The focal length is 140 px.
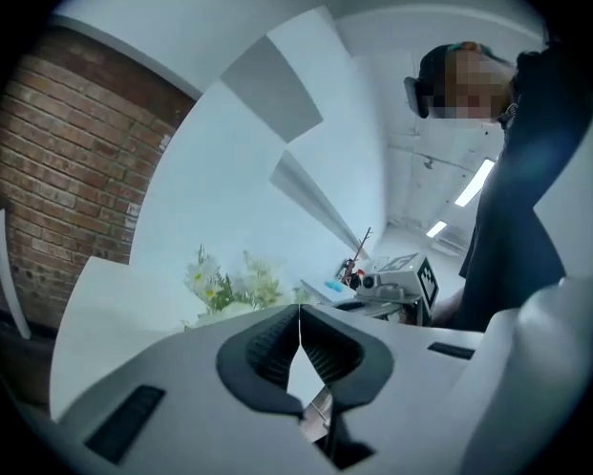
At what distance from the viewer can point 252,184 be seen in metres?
0.539

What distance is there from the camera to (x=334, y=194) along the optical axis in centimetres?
115.0

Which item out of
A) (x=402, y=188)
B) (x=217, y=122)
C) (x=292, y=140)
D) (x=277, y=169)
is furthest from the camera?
(x=402, y=188)

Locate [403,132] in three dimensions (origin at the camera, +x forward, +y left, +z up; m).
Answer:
(1.486, -1.530, 1.515)

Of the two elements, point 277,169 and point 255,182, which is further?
point 277,169

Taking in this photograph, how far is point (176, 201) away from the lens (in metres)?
0.360

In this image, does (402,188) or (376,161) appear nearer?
(376,161)

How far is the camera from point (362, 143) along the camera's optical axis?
1.199 metres

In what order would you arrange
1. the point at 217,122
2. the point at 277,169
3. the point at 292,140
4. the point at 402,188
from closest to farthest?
the point at 217,122
the point at 292,140
the point at 277,169
the point at 402,188

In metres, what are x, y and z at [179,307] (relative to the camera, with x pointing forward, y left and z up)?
(0.367, 0.384, -0.228)

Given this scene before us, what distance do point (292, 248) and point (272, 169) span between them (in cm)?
78.3

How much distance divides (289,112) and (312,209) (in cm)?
89.1

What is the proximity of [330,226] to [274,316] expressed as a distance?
1.665 metres

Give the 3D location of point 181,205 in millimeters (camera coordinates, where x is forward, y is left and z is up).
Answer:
(378, 361, 98)

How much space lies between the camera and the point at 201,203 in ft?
1.382

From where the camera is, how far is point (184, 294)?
432 mm

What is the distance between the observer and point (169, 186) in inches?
12.97

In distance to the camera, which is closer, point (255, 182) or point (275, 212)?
point (255, 182)

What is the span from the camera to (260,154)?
0.504 metres

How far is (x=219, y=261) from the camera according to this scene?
1.826ft

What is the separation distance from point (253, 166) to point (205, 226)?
0.284 metres

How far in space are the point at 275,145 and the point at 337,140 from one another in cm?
61.5

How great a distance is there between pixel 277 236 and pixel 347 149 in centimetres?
91.0
